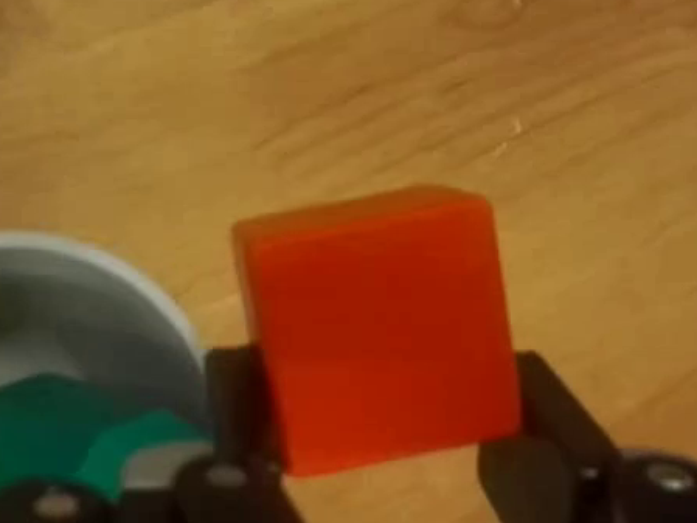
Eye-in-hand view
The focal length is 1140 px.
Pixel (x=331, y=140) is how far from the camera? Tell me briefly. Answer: It's roughly 307 millimetres from the lens.
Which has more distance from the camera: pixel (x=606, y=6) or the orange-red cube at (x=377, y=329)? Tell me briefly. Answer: My answer is pixel (x=606, y=6).
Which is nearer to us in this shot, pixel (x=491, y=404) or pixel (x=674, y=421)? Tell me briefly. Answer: The nearer one is pixel (x=491, y=404).
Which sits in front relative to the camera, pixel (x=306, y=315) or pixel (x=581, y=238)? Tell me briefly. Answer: That would be pixel (x=306, y=315).
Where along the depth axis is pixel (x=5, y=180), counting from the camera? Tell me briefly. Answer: I'd estimate 255 millimetres.
